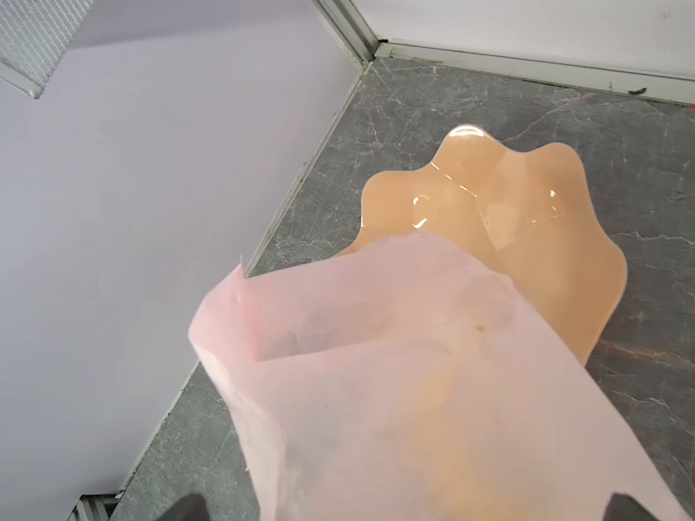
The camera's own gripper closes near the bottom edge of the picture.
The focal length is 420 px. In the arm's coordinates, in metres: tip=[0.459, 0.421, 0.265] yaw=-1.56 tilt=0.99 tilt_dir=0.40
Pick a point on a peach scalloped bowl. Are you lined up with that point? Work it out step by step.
Peach scalloped bowl: pixel (506, 202)
Spot straight below the gripper: (579, 492)
Offset right in the picture ≈ -0.018 m
Offset up in the picture ≈ 0.214 m
Picture right, in the arm's axes = (cos(yaw), sin(yaw)) = (cos(-1.56), sin(-1.56)) = (0.011, -1.000)
Picture up, in the arm's axes = (-sin(yaw), cos(yaw)) = (1.000, 0.011)
Move = offset right × picture right + offset up × picture up = -0.018 × (0.011, -1.000) + 0.214 × (1.000, 0.011) = (0.214, 0.020) m
New position = tip + move = (0.459, 0.421) + (0.214, 0.020) = (0.673, 0.441) m
Length of the move = √(0.214² + 0.020²) = 0.215 m
Lined up (within 0.02 m)? 0.215 ≥ 0.02, so no
